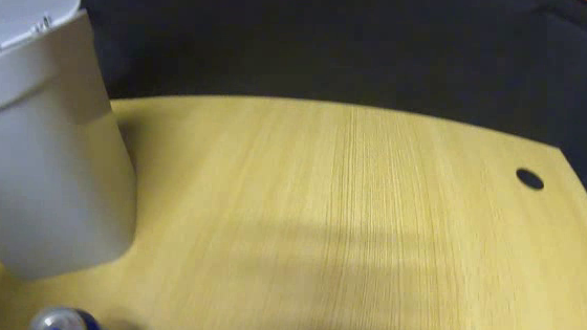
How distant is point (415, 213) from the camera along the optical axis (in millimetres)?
385

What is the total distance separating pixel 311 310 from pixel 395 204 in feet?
0.602

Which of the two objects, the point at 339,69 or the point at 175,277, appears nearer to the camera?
the point at 175,277

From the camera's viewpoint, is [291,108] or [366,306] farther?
[291,108]

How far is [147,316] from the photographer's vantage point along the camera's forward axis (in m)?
0.272

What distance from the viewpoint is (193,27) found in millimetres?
471

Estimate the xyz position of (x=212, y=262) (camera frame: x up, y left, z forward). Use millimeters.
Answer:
(-113, 85, 329)

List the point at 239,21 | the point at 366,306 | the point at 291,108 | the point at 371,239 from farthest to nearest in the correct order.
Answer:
the point at 291,108 > the point at 239,21 > the point at 371,239 > the point at 366,306

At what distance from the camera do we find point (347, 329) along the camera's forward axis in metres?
0.270

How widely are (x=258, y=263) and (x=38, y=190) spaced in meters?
0.232

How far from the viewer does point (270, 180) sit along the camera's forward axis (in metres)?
0.429

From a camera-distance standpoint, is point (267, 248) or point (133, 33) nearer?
point (267, 248)

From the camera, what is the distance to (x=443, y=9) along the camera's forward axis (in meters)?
0.403

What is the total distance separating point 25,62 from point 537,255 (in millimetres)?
554

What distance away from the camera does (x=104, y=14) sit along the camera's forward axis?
44.0cm

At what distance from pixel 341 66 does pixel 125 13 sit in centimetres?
35.5

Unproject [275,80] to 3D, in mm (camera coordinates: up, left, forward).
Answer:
(163, 29, 550)

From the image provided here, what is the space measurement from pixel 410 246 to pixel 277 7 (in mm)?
399

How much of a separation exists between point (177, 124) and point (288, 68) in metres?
0.206

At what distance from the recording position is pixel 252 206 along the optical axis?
394 millimetres

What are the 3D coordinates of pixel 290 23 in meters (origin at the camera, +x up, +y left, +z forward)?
(0.240, 0.001, 0.459)

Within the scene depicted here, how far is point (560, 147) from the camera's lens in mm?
540

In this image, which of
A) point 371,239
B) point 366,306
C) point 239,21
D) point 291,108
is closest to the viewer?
point 366,306
